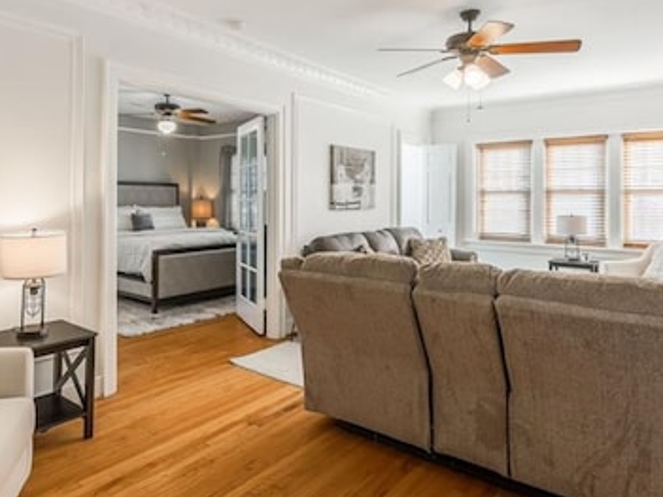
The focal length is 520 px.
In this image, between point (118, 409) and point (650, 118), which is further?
point (650, 118)

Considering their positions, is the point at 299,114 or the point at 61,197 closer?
the point at 61,197

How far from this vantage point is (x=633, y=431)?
89.4 inches

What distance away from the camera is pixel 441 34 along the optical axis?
4.09 m

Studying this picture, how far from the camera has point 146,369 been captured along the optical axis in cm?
396

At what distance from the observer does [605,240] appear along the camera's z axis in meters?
6.69

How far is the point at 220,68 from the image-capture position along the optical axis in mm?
4043

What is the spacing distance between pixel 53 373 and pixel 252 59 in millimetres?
2894

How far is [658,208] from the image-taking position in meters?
6.41

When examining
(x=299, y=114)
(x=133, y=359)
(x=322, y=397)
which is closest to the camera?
(x=322, y=397)

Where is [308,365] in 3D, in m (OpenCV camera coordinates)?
(-0.16, 0.68, 3.18)

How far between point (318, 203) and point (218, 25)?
219cm

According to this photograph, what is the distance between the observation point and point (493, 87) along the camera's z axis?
20.2 feet

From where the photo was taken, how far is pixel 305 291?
2937 mm

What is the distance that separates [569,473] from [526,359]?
483 mm

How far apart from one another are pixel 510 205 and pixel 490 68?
12.6 ft

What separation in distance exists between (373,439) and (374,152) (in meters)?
3.94

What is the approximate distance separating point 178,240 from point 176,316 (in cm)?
99

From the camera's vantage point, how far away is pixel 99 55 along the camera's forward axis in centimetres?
313

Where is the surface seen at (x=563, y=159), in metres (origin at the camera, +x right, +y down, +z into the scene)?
(2.83, -1.14, 6.87)

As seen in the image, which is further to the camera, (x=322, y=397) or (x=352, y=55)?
(x=352, y=55)

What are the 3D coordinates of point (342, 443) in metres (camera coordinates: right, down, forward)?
(0.04, 1.05, 3.03)

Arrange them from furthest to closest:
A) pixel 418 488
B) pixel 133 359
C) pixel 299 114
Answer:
pixel 299 114, pixel 133 359, pixel 418 488
